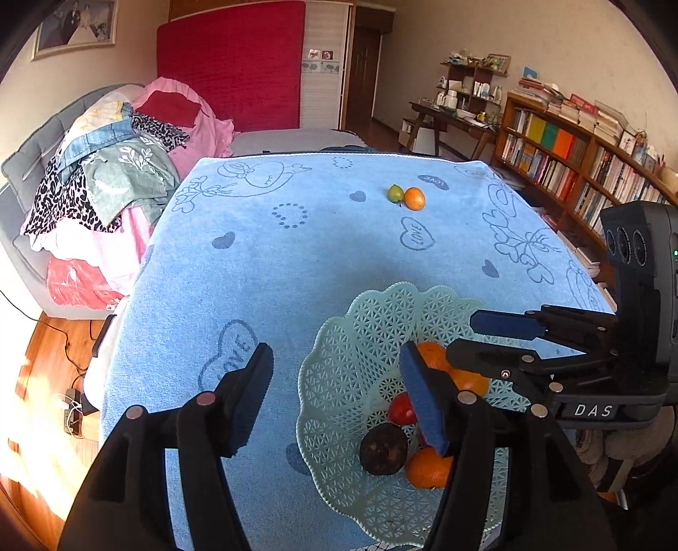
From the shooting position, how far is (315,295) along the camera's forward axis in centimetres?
27.6

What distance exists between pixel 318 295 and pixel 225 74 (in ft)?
10.507

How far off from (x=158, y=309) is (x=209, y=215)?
177 mm

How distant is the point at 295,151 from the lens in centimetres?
155.7

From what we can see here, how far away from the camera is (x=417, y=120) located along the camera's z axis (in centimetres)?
242.5

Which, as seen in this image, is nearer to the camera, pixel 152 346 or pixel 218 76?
pixel 152 346

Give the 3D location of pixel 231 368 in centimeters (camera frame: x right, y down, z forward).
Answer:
(-9.2, 7.8, 20.7)

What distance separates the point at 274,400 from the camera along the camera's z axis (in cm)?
19.4

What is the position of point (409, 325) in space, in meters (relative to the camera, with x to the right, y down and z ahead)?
(0.067, 0.042, 0.234)

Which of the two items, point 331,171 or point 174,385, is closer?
point 174,385

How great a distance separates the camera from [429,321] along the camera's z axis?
236 millimetres

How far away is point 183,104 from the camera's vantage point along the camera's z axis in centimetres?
126.5

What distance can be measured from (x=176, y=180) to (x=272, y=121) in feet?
7.536

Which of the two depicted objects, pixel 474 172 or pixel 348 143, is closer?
pixel 474 172

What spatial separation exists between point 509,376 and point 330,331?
0.124 meters

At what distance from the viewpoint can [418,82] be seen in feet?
9.073

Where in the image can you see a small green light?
[675,252]

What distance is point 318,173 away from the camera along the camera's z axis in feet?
1.573
